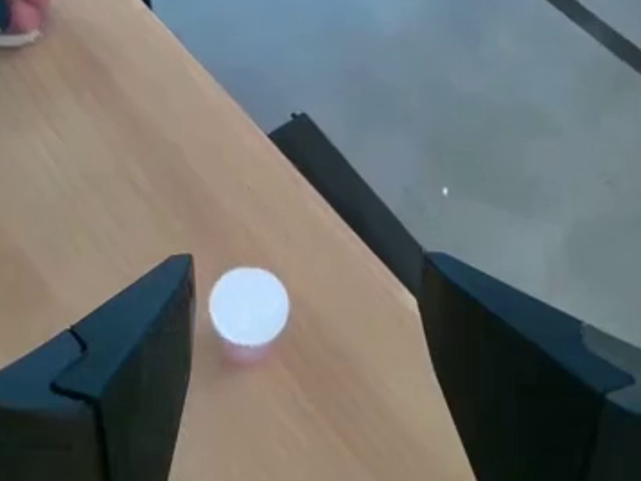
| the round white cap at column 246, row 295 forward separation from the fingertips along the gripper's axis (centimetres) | 7.1 |
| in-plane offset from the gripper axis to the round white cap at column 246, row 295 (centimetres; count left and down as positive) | [+1.6, +4.8] |
